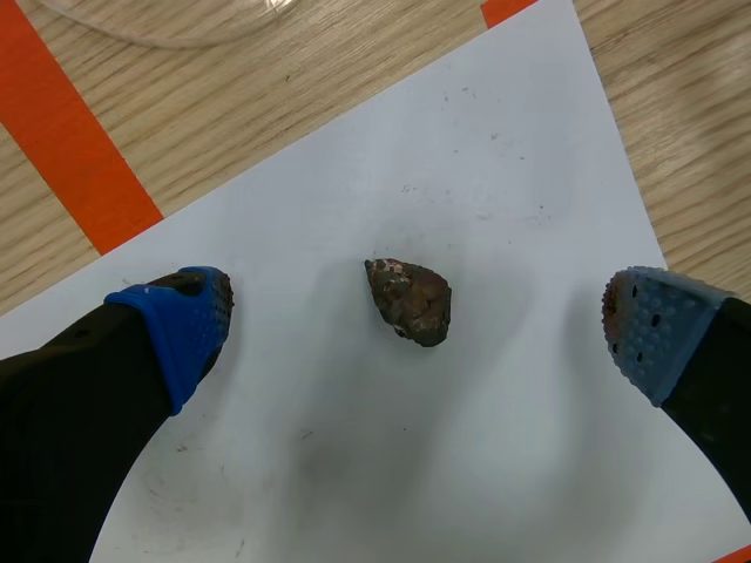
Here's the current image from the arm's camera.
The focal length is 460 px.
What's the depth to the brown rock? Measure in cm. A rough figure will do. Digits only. 11
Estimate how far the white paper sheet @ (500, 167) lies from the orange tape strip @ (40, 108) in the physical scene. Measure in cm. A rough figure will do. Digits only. 12
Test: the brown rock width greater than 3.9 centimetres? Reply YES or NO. NO.
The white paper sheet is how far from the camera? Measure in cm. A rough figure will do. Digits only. 13
